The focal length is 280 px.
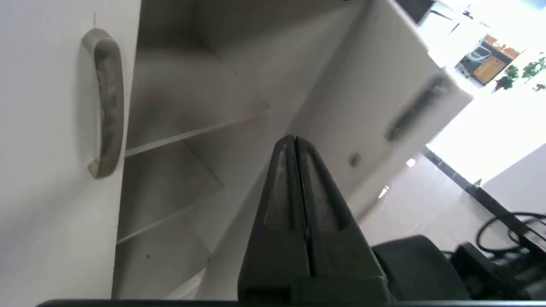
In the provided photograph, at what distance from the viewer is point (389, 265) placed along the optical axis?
0.302m

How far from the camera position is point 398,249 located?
317mm

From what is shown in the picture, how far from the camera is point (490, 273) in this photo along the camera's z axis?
30.2 centimetres

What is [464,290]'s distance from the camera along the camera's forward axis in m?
0.290

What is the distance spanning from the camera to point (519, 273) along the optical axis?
305 millimetres
